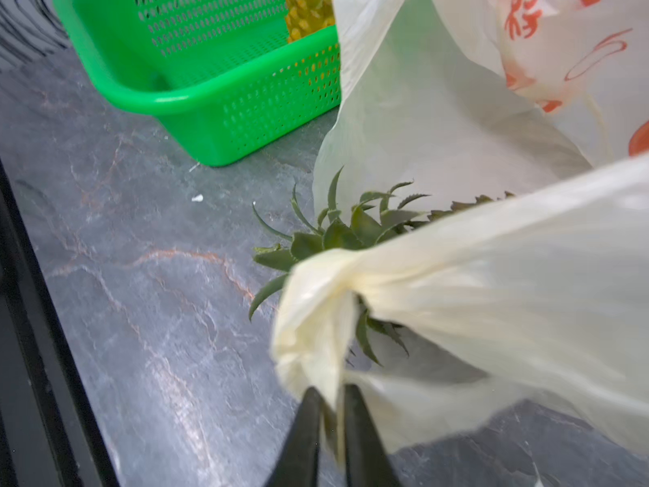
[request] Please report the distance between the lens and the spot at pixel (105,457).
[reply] 18.0cm.
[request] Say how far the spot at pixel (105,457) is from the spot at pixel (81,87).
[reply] 40.7cm.
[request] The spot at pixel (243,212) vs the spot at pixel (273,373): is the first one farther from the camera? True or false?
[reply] True.
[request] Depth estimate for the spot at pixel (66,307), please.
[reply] 22.5cm.
